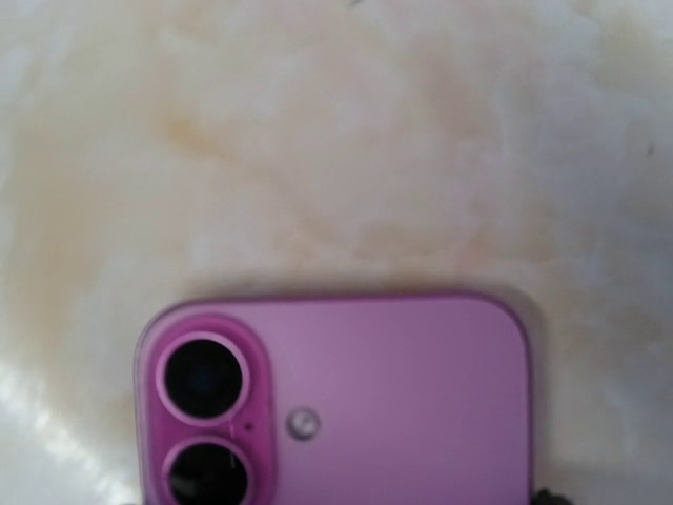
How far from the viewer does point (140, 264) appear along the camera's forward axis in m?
0.102

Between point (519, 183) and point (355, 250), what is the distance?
0.123ft

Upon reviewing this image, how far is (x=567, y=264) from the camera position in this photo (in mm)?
106

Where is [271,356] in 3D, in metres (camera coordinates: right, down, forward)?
(-0.010, 0.017, 0.086)

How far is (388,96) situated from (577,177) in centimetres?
4.4

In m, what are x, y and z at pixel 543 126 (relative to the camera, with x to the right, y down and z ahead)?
(0.046, -0.027, 0.109)

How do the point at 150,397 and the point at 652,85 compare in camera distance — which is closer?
the point at 150,397

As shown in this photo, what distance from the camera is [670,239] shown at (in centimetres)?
10.8

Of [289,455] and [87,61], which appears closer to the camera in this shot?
[289,455]

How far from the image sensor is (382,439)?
8.5 centimetres

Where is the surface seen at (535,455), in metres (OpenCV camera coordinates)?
(0.042, 0.041, 0.102)

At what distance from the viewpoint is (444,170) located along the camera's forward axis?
0.107m

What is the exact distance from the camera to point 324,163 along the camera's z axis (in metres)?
0.106

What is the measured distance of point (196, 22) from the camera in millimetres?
108

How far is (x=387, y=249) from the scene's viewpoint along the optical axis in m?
0.105

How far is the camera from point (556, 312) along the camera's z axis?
0.105 metres

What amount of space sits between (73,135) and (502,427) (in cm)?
10.0

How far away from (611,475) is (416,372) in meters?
0.056

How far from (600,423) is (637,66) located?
8.2cm

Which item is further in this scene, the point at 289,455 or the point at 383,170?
the point at 383,170
